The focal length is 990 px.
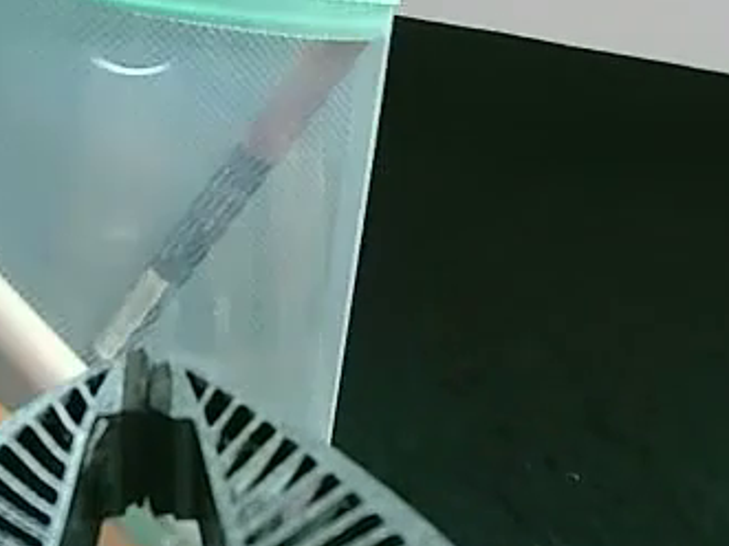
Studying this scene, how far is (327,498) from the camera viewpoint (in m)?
0.104

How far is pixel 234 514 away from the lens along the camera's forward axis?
0.335ft

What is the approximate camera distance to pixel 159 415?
125 mm

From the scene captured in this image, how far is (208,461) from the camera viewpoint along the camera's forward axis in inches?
4.36

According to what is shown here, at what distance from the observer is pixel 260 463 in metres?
0.110

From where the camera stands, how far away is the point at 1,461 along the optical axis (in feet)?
0.361

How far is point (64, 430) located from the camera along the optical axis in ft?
0.387

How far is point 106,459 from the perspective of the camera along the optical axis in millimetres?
120
